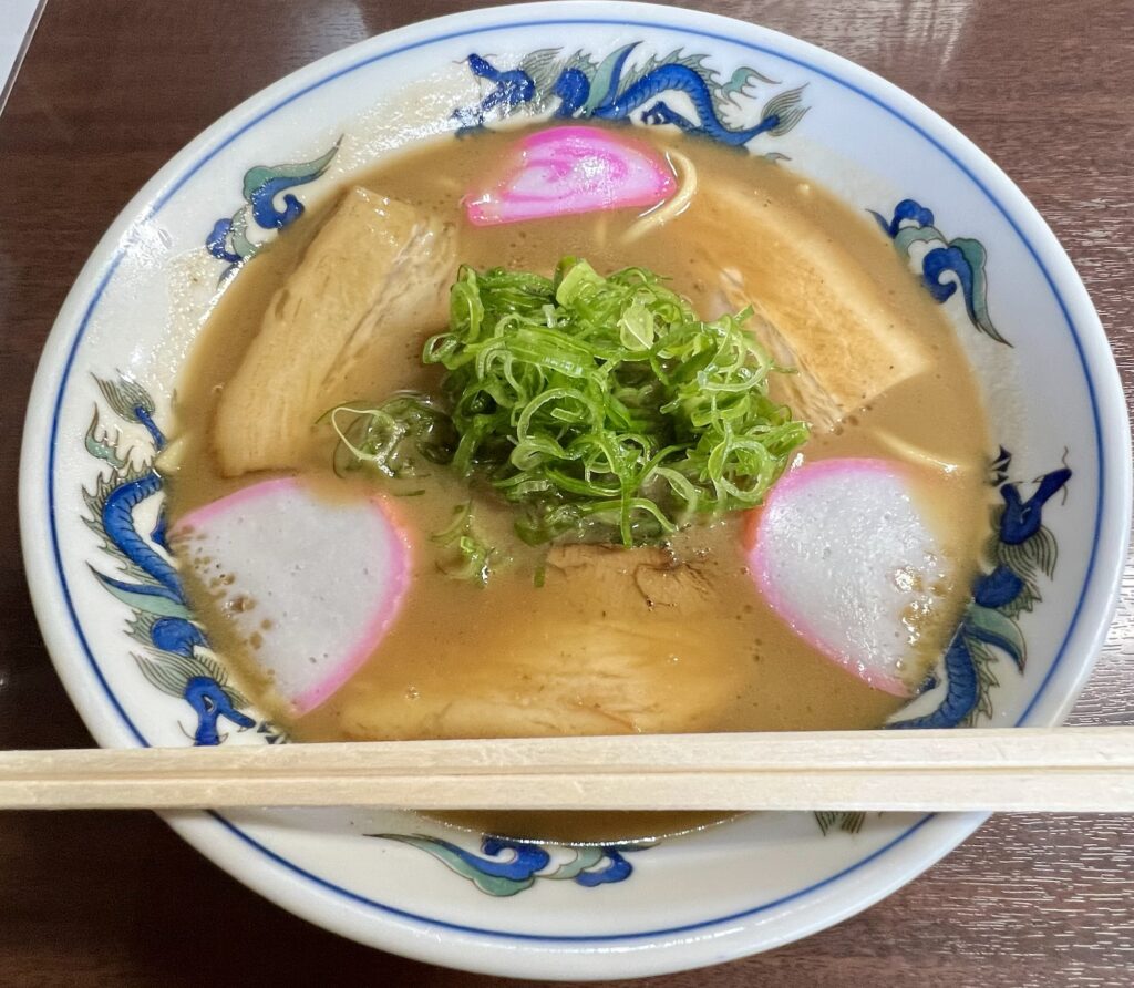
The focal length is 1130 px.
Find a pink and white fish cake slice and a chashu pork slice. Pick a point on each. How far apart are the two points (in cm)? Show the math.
Pink and white fish cake slice: pixel (299, 580), depth ~ 21.0 cm
Chashu pork slice: pixel (577, 661), depth ~ 20.2 cm
Difference in the image plane ~ 5.3 cm
Depth difference = 21.0 - 20.2 = 0.8 cm
Distance = sqrt(difference in the image plane**2 + depth difference**2) = sqrt(5.3**2 + 0.8**2) = 5.4 cm
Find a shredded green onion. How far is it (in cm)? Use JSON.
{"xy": [589, 404], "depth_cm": 20.4}
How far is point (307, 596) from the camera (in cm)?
20.9
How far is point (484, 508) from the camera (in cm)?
21.9
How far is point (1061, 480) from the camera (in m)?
0.20
